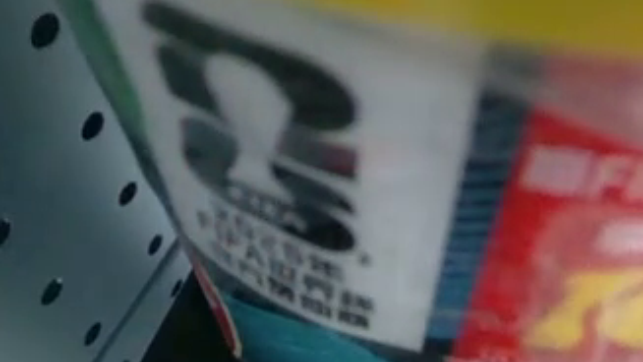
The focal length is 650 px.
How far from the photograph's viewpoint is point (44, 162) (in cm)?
12.1

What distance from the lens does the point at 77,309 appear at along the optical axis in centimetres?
14.9

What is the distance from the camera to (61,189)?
128mm

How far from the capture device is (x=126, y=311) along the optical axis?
16.8 cm

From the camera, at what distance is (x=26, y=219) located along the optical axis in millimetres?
122

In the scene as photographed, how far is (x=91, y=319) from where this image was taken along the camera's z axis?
0.15 metres
